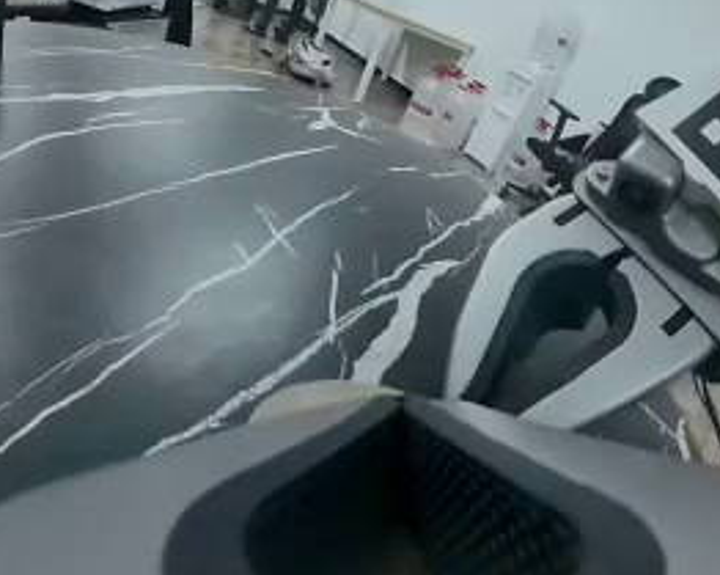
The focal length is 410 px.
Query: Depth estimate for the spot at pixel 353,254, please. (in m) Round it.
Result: 0.28m
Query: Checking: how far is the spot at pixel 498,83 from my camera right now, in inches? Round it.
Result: 116in
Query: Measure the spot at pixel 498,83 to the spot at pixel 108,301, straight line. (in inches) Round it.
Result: 135in
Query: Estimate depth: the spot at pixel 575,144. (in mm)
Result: 2258mm
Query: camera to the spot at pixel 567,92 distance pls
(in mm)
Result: 2538mm
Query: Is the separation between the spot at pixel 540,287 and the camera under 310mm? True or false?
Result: true
